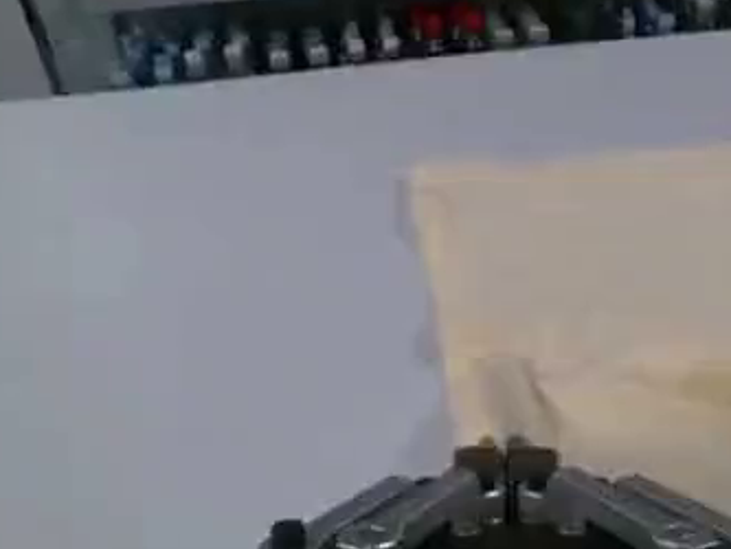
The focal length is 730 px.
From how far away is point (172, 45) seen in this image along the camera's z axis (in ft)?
4.898

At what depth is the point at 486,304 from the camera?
34.5 cm

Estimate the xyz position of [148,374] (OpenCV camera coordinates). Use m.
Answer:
(-0.096, 0.045, 0.340)

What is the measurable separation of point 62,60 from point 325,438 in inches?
47.46

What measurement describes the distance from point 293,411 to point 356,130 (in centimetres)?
28.2

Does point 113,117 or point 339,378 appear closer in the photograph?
point 339,378

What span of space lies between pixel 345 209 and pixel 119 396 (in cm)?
17.5

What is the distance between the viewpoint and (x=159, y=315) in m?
0.376

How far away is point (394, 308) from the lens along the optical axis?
0.358 metres

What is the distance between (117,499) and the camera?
282mm

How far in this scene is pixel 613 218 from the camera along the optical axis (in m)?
0.394

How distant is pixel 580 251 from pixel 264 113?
0.305 meters

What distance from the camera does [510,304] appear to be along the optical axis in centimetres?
34.2

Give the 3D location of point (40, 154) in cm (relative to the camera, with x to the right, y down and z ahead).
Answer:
(-23.2, -8.7, 55.7)

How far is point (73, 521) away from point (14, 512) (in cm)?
2.4

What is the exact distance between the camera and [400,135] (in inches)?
20.70

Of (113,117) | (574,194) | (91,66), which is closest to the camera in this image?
(574,194)

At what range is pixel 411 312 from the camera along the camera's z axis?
353 mm

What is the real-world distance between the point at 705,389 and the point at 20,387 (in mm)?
295

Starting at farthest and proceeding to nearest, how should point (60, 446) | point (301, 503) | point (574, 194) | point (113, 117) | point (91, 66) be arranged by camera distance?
point (91, 66) > point (113, 117) > point (574, 194) > point (60, 446) > point (301, 503)

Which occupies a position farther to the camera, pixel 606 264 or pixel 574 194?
pixel 574 194

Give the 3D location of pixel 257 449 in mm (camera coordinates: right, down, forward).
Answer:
(-41, 69, 293)

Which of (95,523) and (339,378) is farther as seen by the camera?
(339,378)
